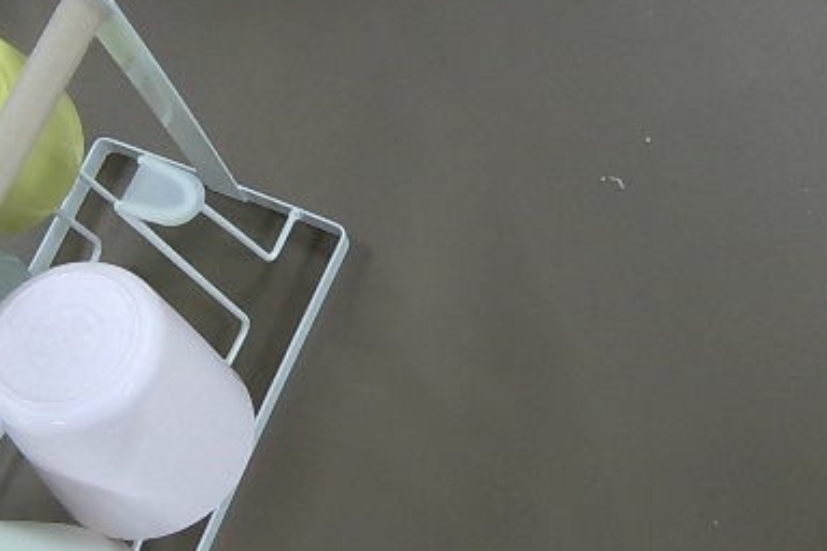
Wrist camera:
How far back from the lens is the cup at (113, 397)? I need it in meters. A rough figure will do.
0.28
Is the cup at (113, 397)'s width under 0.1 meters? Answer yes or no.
Yes.
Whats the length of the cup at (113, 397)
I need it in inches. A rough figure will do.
4
